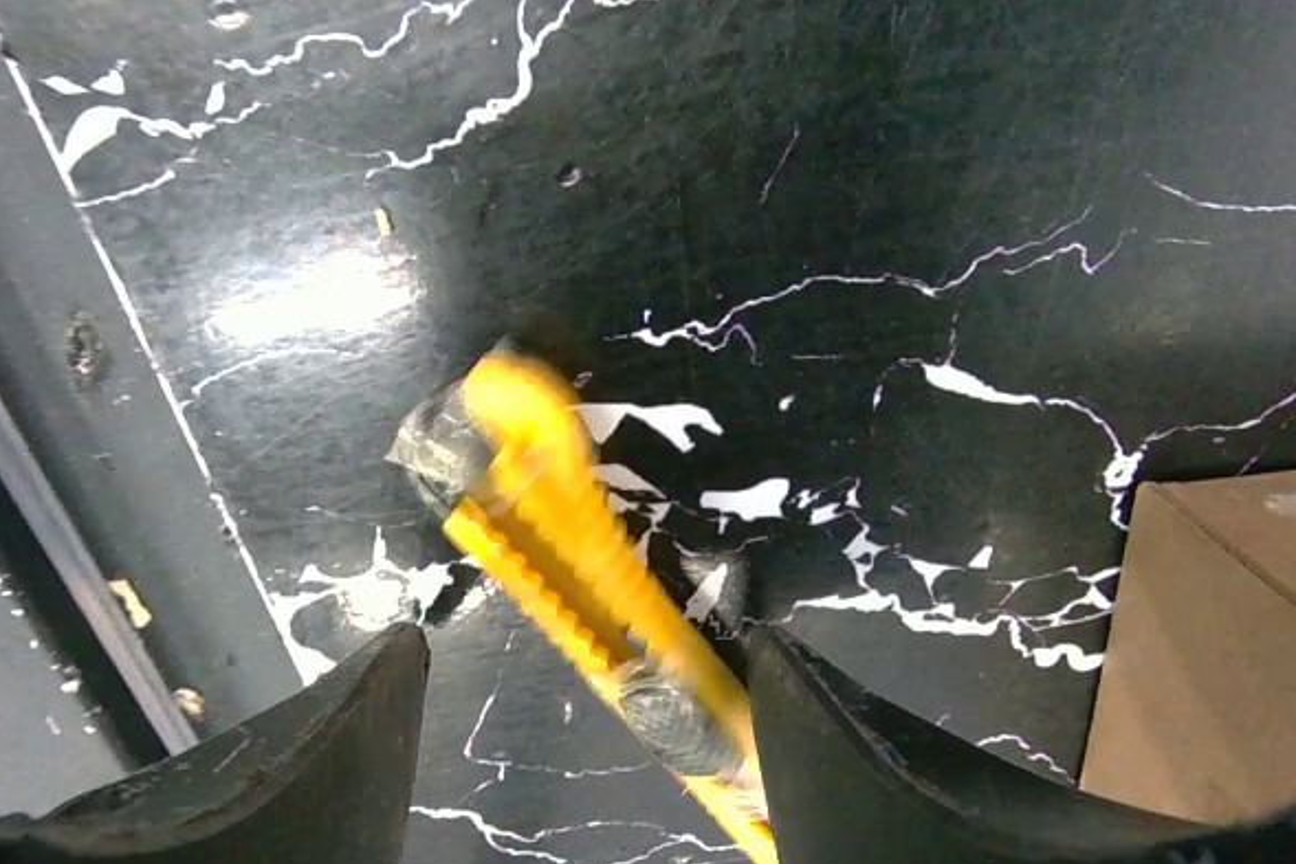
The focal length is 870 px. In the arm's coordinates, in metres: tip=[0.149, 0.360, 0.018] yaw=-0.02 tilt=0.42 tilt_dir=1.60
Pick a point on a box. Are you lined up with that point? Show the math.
Box: pixel (1195, 702)
Where the gripper would land: (590, 646)
Offset right in the picture ~ 0.094 m
Offset up in the picture ~ 0.003 m
Picture right, in the arm's axes = (cos(yaw), sin(yaw)) = (cos(-0.02), sin(-0.02)) = (1.000, -0.020)
Picture up, in the arm's axes = (-sin(yaw), cos(yaw)) = (0.020, 1.000)
Move = offset right * picture right + offset up * picture up = 0.094 * (1.000, -0.020) + 0.003 * (0.020, 1.000) = (0.094, 0.001) m
Target = tip + move = (0.149, 0.360) + (0.094, 0.001) = (0.243, 0.361) m
Distance to move = sqrt(0.094**2 + 0.001**2) = 0.094 m
Lined up (within 0.02 m)? 0.094 >= 0.02, so no
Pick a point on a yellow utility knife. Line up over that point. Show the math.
Yellow utility knife: pixel (496, 449)
Where the gripper would land: (590, 646)
Offset right in the picture ~ -0.013 m
Offset up in the picture ~ 0.040 m
Picture right, in the arm's axes = (cos(yaw), sin(yaw)) = (cos(-0.02), sin(-0.02)) = (1.000, -0.020)
Picture up, in the arm's axes = (-sin(yaw), cos(yaw)) = (0.020, 1.000)
Move = offset right * picture right + offset up * picture up = -0.013 * (1.000, -0.020) + 0.040 * (0.020, 1.000) = (-0.012, 0.040) m
Target = tip + move = (0.149, 0.360) + (-0.012, 0.040) = (0.137, 0.400) m
Distance to move = sqrt((-0.012)**2 + 0.040**2) = 0.042 m
Lined up before the move (within 0.02 m)? 0.042 >= 0.02, so no
